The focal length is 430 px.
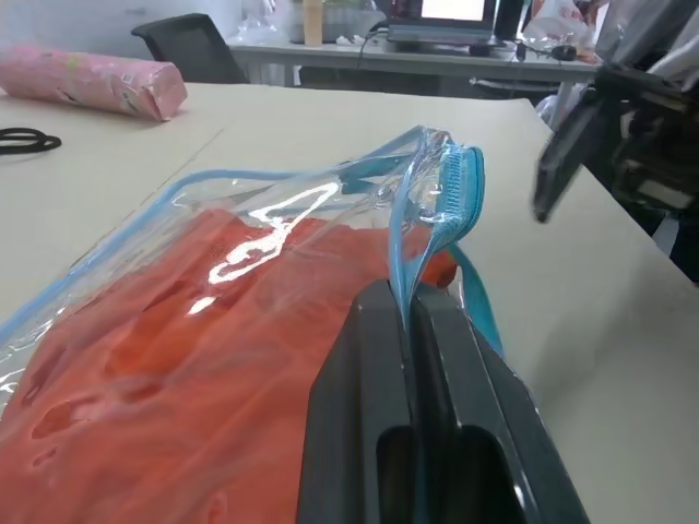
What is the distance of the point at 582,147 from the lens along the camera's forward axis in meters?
0.168

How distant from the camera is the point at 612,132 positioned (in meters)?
0.173

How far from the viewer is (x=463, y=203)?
0.109m

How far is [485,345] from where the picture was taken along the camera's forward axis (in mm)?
70

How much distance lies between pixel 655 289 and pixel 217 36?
1.087 m

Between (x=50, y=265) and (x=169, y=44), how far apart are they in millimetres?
819

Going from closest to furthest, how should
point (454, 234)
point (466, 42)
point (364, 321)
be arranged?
1. point (364, 321)
2. point (454, 234)
3. point (466, 42)

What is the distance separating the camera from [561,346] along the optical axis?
0.231 meters

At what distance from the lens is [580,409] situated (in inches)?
7.78

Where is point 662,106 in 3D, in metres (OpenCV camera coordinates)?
(0.122, -0.061, 0.163)

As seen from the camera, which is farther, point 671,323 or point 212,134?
point 212,134

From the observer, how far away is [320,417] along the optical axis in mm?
61

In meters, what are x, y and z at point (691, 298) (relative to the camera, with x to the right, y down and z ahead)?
(0.224, 0.022, 0.273)

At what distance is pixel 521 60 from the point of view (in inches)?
43.37

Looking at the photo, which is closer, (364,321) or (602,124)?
(364,321)

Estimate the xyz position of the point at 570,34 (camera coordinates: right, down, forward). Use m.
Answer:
(0.617, -0.636, 1.163)

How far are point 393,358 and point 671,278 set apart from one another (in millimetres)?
313

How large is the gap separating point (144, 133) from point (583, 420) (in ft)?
1.714

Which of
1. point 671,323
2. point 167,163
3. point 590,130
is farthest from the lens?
point 167,163

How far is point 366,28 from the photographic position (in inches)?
48.79

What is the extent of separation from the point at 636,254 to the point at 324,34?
3.762ft

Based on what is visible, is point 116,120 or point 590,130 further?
point 116,120
